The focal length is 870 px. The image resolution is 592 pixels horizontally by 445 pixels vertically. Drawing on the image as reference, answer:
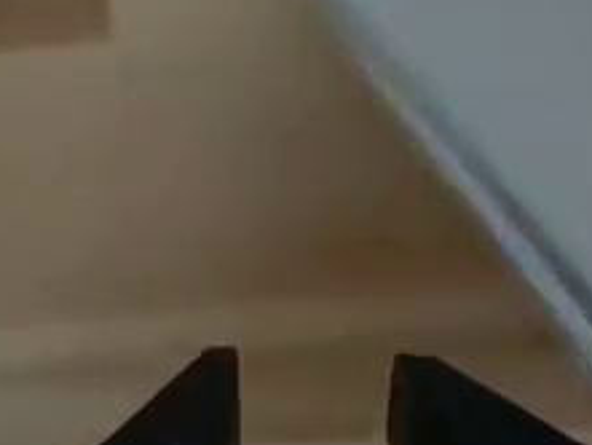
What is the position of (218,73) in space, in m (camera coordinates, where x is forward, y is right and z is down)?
(0.143, -0.013, -0.024)

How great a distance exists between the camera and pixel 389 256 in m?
0.14

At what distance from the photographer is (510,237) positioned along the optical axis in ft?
0.46

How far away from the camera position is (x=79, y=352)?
5.76 inches

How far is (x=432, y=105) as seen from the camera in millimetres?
139

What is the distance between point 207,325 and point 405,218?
0.122 ft

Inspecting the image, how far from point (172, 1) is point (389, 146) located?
0.04 m

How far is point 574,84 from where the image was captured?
0.14 meters

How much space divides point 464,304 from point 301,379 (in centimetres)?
2.9

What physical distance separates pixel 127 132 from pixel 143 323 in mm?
32

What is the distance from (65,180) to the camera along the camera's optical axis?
5.71 inches

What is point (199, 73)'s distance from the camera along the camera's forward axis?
14.3 centimetres

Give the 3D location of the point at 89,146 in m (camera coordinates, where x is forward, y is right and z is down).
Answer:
(0.144, -0.035, -0.013)

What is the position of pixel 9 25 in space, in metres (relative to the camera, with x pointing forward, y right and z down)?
(0.144, -0.048, -0.033)

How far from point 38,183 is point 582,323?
3.62 inches

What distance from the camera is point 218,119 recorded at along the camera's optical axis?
0.14 m

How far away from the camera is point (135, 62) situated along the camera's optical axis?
5.65 inches

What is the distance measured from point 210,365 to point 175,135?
0.06m
